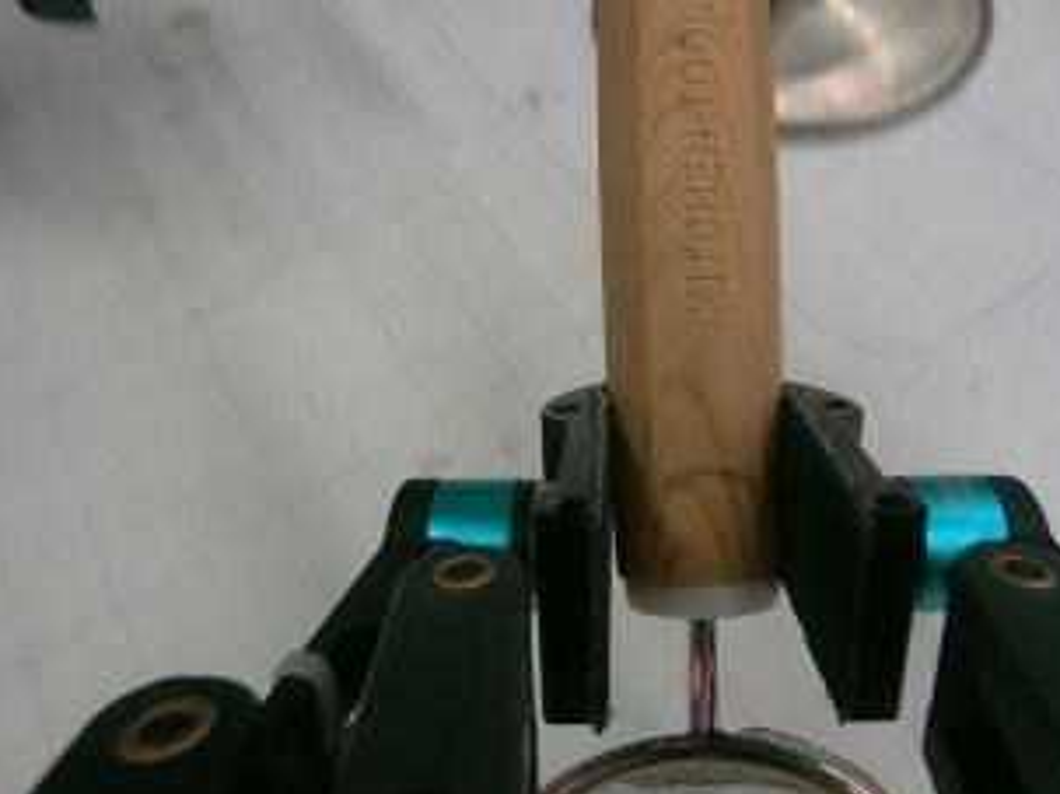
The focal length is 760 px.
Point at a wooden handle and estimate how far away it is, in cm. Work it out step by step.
Position in the image: (690, 229)
Edges: (607, 310), (779, 306)
Size in pixels = sqrt((779 - 607)^2 + (310 - 306)^2) = 172 px
Real size ≈ 2.3 cm
Depth = focal length * real size / size in pixels = 760 * 2.3 / 172 = 10.2 cm
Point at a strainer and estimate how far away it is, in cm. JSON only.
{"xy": [704, 781], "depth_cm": 9.4}
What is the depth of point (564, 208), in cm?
25.0
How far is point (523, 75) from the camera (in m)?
0.282
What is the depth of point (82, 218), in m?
0.265
